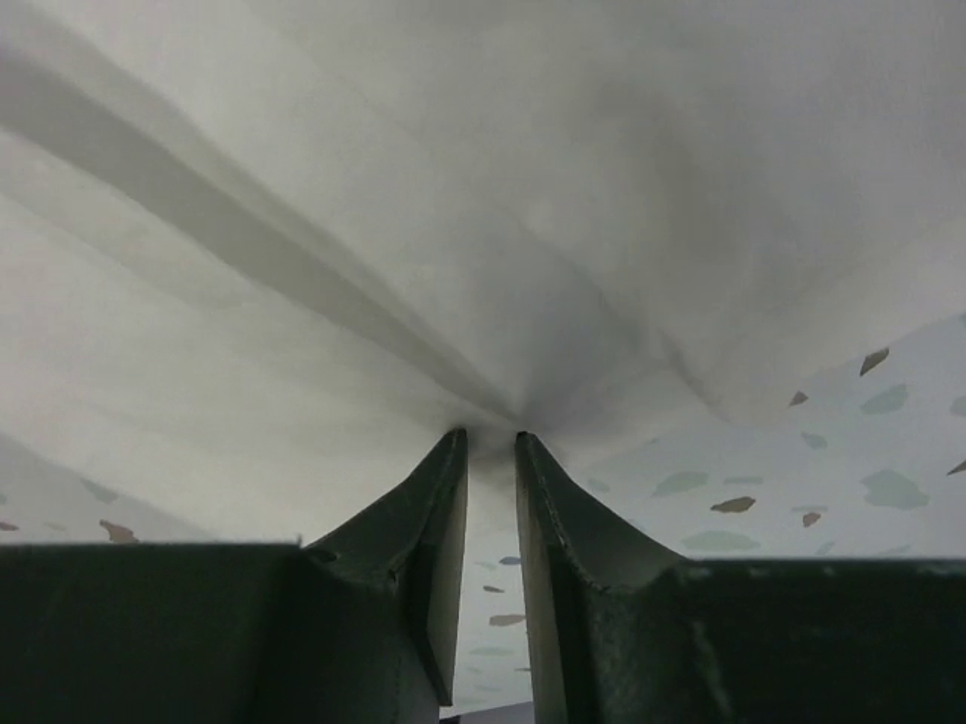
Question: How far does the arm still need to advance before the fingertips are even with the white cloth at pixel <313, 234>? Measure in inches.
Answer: 0.4 in

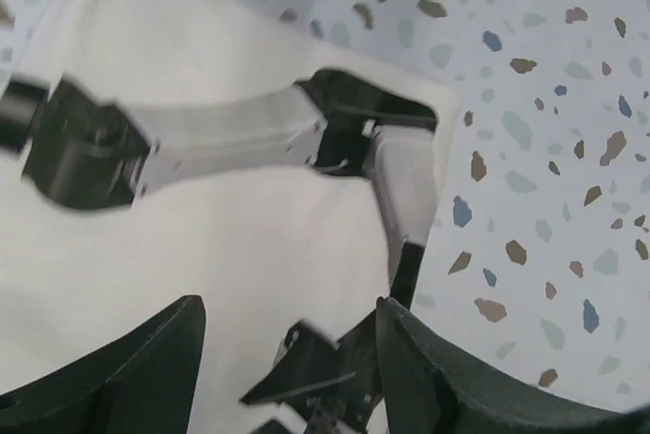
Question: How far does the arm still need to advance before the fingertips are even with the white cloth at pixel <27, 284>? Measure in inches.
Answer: 2.2 in

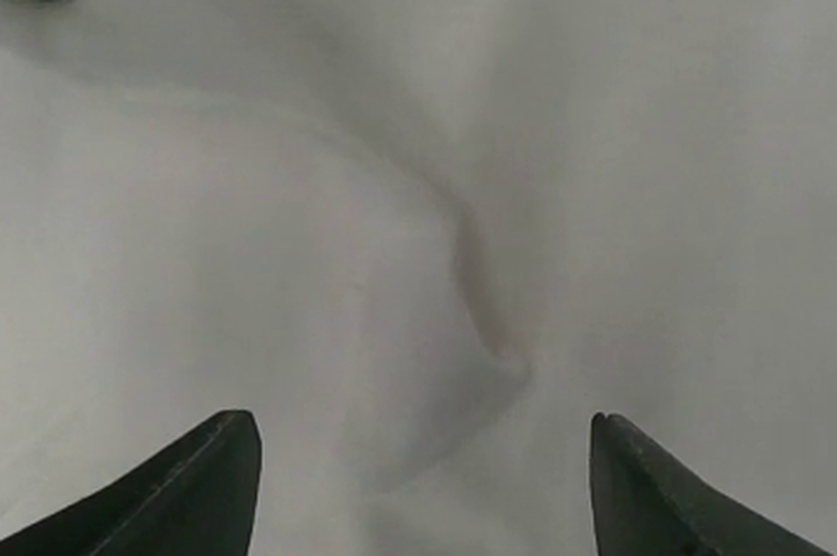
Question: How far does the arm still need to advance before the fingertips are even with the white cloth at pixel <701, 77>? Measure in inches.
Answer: 2.4 in

